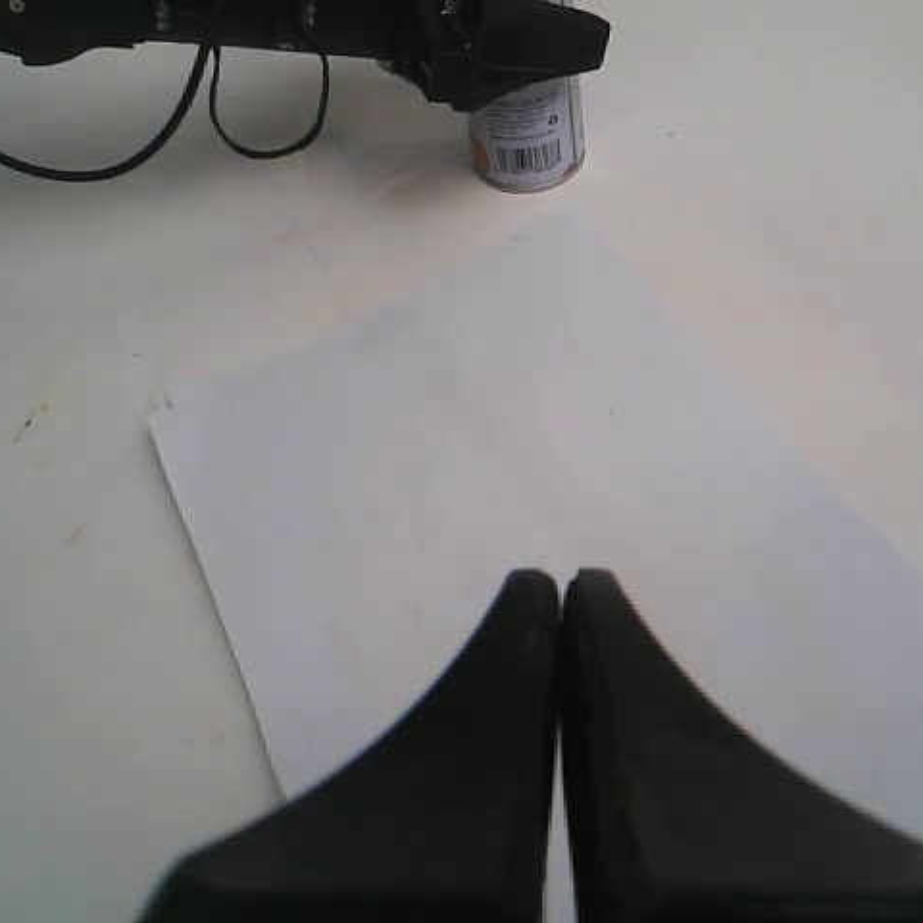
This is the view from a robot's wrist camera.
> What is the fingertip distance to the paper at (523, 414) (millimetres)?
about 280 mm
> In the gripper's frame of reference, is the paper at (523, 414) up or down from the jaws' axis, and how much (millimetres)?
61 mm down
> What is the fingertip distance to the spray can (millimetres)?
about 377 mm
